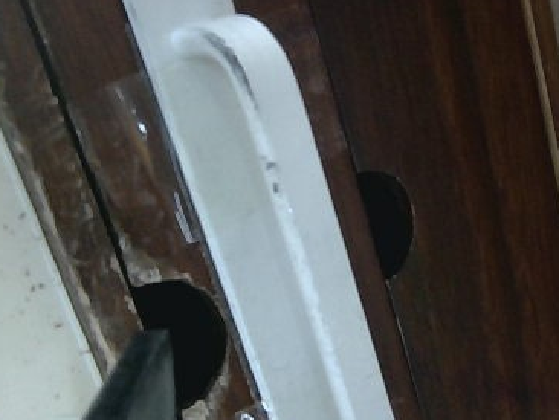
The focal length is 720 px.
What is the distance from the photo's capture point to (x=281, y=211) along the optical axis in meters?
0.174

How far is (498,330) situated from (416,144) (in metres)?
0.086

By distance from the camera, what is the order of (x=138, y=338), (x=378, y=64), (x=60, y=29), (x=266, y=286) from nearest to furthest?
1. (x=138, y=338)
2. (x=60, y=29)
3. (x=266, y=286)
4. (x=378, y=64)

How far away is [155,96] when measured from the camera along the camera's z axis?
0.610 ft

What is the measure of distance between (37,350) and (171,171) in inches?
2.18

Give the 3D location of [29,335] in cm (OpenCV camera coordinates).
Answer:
(-6.1, 3.1, 18.4)

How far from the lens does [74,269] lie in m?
0.181

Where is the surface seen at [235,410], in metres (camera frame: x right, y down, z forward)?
(-0.012, 0.057, 0.211)

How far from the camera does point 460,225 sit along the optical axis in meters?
0.257

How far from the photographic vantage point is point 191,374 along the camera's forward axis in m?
0.207

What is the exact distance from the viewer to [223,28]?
0.168 metres

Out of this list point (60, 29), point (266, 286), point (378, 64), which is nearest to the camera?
point (60, 29)

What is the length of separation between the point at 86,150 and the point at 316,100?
0.235 feet

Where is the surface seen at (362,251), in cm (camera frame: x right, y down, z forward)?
(2.7, 1.3, 23.2)

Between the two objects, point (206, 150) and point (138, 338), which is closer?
point (138, 338)

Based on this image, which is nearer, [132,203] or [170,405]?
[170,405]

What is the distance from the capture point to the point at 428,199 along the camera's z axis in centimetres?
24.7

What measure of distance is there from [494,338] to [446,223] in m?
0.054

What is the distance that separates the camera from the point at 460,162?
0.254 metres

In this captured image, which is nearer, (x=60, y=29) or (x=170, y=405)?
(x=170, y=405)

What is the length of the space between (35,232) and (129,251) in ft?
0.075

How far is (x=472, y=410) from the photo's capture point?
272 millimetres

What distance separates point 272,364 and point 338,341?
0.032 m
